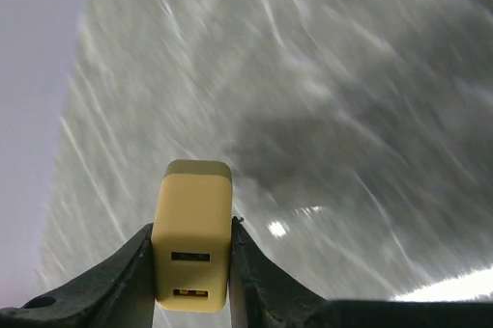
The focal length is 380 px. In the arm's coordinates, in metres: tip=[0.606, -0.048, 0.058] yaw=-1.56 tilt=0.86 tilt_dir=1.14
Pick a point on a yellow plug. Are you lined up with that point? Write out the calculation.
Yellow plug: at (191, 232)
Going straight down, the gripper lands at: (257, 194)
Error right in the image ≈ 0.015 m (measured in the arm's xy plane; from this camera angle, the point appears left of the landing spot)
Error up in the image ≈ 0.015 m (measured in the arm's xy plane; from this camera angle, the point appears below the landing spot)
Image right, in the arm's axes = (cos(yaw), sin(yaw)) = (cos(-1.56), sin(-1.56)) = (0.011, -1.000)
Image up, in the arm's axes = (-sin(yaw), cos(yaw)) = (1.000, 0.011)
Move = error right × image right + error up × image up = 0.015 × (0.011, -1.000) + 0.015 × (1.000, 0.011) = (0.015, -0.015) m
Target = tip + move = (0.606, -0.048) + (0.015, -0.015) = (0.621, -0.063) m
Length of the move = √(0.015² + (-0.015)²) = 0.021 m
Lined up (within 0.02 m)? 0.021 ≥ 0.02, so no
